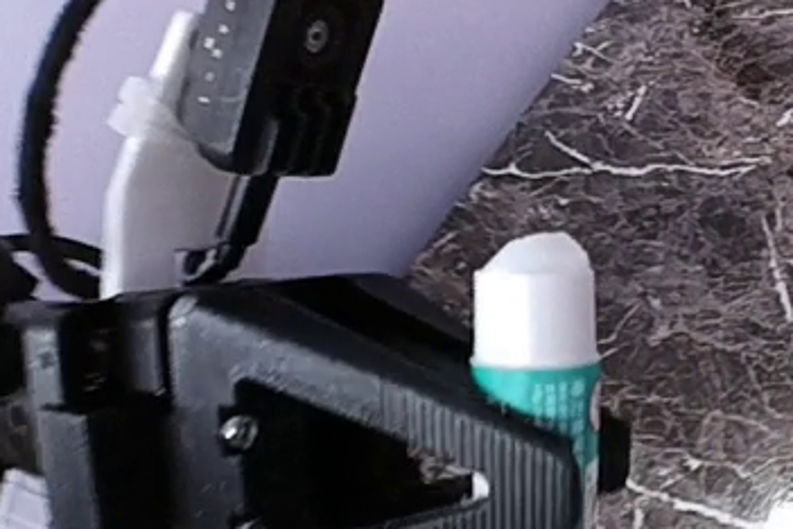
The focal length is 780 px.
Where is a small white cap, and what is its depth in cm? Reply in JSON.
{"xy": [536, 285], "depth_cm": 12.8}
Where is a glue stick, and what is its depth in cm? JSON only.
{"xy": [536, 358], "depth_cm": 12.9}
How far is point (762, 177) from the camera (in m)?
0.490
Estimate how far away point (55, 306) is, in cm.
14.0
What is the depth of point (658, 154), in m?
0.567
